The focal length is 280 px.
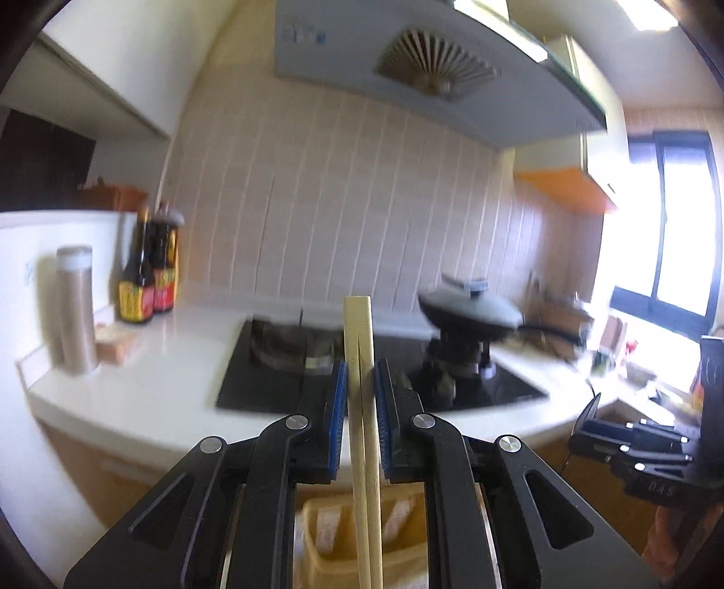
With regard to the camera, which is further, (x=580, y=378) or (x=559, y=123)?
(x=580, y=378)

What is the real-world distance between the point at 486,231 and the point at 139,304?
112.6cm

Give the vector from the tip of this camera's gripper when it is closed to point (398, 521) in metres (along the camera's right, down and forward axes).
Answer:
(0.042, 0.214, 0.110)

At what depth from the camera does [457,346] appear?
70.2 centimetres

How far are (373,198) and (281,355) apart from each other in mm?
561

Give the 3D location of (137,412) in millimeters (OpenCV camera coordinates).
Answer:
(-303, 150, 262)

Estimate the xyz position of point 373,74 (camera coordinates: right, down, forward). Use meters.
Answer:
(0.034, -0.672, 0.626)

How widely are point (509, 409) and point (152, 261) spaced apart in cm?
88.7

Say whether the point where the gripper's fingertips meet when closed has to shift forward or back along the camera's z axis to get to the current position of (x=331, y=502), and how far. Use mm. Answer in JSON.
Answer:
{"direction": "forward", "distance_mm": 77}

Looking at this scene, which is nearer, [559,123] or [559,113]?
[559,113]

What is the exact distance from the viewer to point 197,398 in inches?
13.55

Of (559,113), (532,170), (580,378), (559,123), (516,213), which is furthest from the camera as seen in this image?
(516,213)

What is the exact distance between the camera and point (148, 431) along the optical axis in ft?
0.79

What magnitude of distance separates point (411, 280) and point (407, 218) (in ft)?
0.69

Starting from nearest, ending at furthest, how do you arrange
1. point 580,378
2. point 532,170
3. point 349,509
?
point 349,509 → point 580,378 → point 532,170

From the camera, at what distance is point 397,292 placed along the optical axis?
0.93 m

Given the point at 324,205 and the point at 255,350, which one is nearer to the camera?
the point at 255,350

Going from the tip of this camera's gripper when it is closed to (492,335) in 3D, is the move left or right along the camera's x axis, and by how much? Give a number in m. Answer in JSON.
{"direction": "right", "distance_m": 0.304}

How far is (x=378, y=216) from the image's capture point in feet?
2.79

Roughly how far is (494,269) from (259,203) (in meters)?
0.89

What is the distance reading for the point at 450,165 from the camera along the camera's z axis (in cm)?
86.9

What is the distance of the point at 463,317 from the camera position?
593 millimetres

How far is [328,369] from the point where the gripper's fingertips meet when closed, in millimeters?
419

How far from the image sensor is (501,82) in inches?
19.88

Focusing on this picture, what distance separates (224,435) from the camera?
0.29 meters

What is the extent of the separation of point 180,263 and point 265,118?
507 millimetres

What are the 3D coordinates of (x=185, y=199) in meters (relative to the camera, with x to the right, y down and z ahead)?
(-0.527, -0.302, 0.670)
